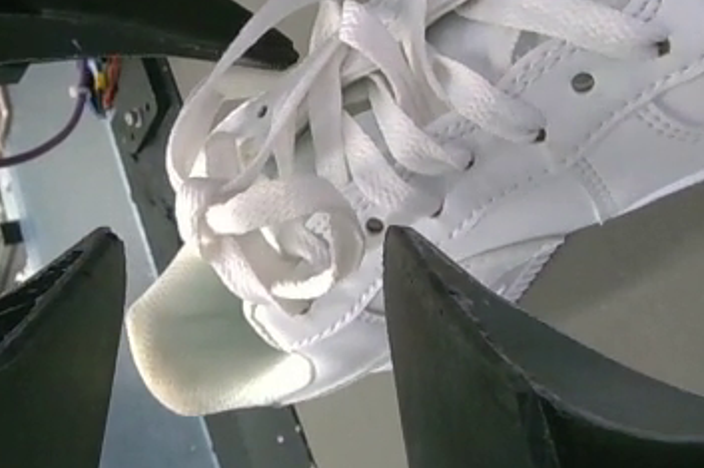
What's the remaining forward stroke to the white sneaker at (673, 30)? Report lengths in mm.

The white sneaker at (673, 30) is 15mm ahead.

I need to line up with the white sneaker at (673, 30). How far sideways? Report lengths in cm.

Close to 7.0cm right.

